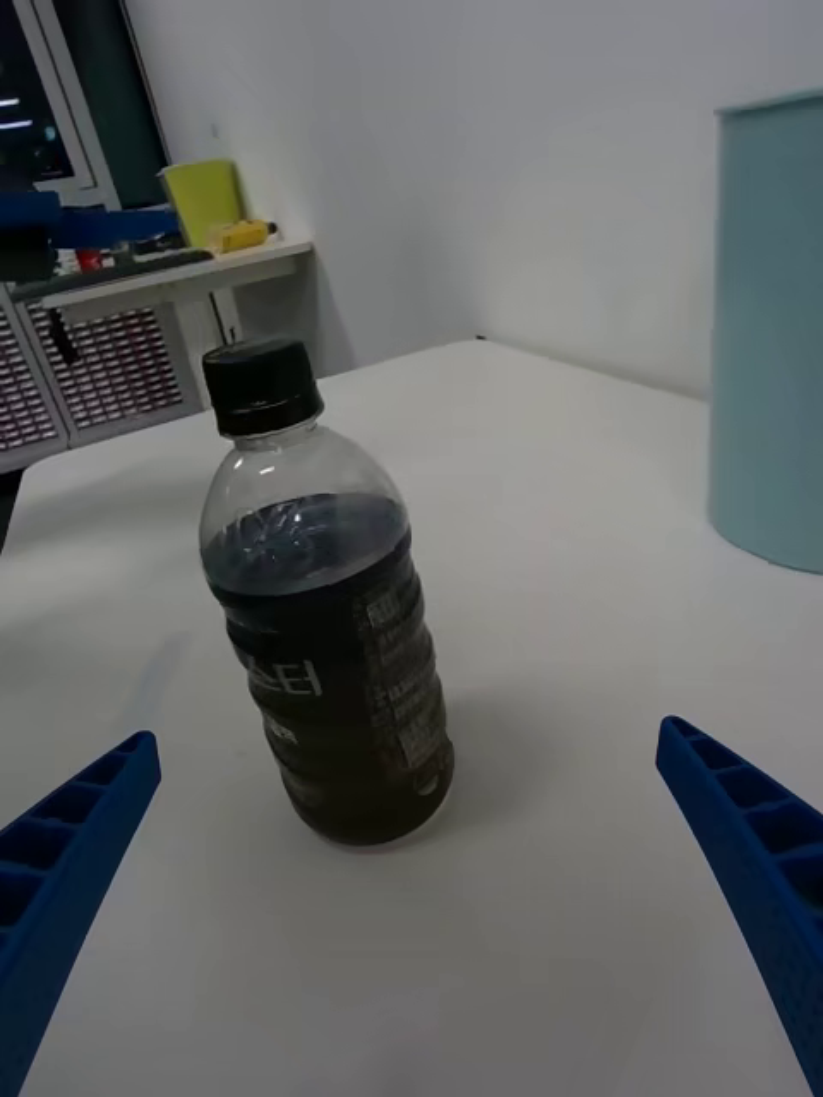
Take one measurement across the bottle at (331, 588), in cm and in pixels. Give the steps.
True size ≈ 6.3 cm
Edges: (223, 610), (416, 572)
Size in pixels = √((416 - 223)² + (610 - 572)²) = 197 px
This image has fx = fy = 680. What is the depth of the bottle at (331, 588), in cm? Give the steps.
Depth = focal length × true size / size in pixels = 680 × 6.3 / 197 = 21.7 cm
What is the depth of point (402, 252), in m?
1.106
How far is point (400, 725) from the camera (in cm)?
23.3
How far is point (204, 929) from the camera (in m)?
0.237
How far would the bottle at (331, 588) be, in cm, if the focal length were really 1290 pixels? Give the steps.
Depth = focal length × true size / size in pixels = 1290 × 6.3 / 197 = 41.3 cm
